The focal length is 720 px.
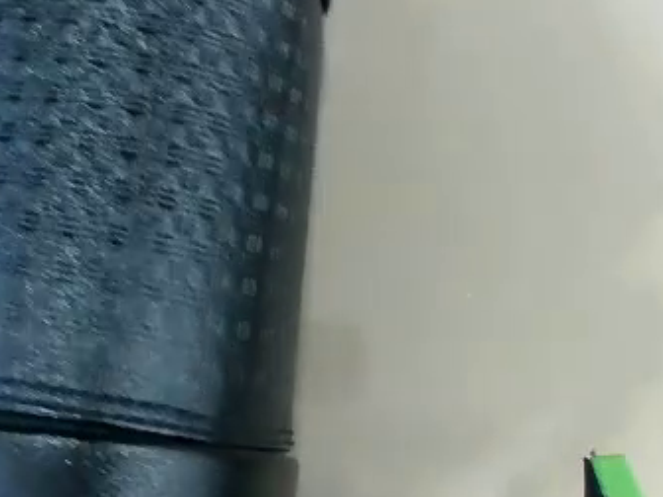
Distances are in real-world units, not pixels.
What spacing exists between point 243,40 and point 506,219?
85 mm

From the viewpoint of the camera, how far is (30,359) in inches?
3.35

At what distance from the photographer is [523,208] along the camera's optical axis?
6.27 inches

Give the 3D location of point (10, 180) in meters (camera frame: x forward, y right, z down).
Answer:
(0.086, -0.041, -0.009)

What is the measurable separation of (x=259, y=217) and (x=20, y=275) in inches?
1.32

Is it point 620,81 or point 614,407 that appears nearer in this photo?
point 620,81

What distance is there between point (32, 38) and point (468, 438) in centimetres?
14.6

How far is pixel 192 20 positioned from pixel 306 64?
0.85 inches

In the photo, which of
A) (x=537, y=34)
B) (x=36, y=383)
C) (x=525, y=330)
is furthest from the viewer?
(x=525, y=330)

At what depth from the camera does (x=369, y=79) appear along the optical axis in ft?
0.48

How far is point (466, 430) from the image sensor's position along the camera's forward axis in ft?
0.60

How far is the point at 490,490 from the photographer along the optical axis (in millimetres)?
191

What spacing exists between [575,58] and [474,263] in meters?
0.05

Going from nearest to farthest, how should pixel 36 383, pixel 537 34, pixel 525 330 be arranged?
pixel 36 383 → pixel 537 34 → pixel 525 330

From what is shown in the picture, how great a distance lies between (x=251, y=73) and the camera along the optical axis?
97 mm

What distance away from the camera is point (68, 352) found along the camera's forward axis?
86 mm

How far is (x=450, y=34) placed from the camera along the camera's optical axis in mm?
144

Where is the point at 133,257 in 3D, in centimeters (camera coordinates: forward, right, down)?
(8.9, -2.5, 0.1)

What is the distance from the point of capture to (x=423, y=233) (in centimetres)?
16.1

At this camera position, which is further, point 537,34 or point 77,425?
point 537,34

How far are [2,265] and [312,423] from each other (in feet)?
0.36

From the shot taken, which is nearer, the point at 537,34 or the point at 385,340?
the point at 537,34

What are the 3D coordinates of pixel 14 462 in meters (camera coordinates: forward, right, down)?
(0.082, -0.041, 0.026)
